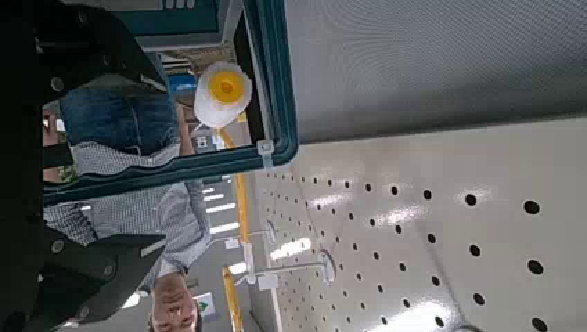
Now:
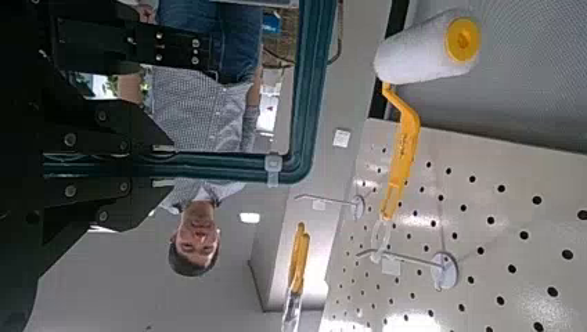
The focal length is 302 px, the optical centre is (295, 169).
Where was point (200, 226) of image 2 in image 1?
[172, 301]
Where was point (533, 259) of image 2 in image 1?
[360, 234]
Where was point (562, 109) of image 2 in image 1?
[349, 106]
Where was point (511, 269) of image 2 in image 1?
[354, 247]
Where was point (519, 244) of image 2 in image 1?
[351, 224]
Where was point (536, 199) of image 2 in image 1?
[348, 184]
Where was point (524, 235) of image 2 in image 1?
[352, 216]
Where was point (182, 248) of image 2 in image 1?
[160, 330]
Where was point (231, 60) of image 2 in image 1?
[149, 129]
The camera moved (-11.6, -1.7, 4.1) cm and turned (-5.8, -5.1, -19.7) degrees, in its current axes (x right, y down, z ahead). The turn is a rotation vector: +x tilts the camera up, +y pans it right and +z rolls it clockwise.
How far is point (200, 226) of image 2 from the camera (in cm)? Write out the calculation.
Same point in image 1: (172, 301)
Lens distortion: small
Corrected for the turn = (172, 301) rotated by (5.8, 5.1, 19.7) degrees = (176, 222)
Parallax in x = 176 − 200 = -24 px
Pixels from centre = 176 − 295 = -119 px
Depth = (focal length × move right − pixels from centre × move ahead) ÷ parallax = (302 × (-11.6) − (-119) × 4.1) ÷ (-24) = (-3503.2 − (-487.9)) ÷ (-24) = -3015.3 ÷ (-24) = 125.6 cm
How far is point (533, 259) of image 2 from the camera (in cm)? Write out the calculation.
Same point in image 1: (360, 234)
Lens distortion: small
Corrected for the turn = (360, 234) rotated by (5.8, 5.1, 19.7) degrees = (366, 227)
Parallax in x = 366 − 533 = -167 px
Pixels from centre = 366 − 295 = 71 px
Depth = (focal length × move right − pixels from centre × move ahead) ÷ parallax = (302 × (-11.6) − 71 × 4.1) ÷ (-167) = (-3503.2 − 291.1) ÷ (-167) = -3794.3 ÷ (-167) = 22.7 cm
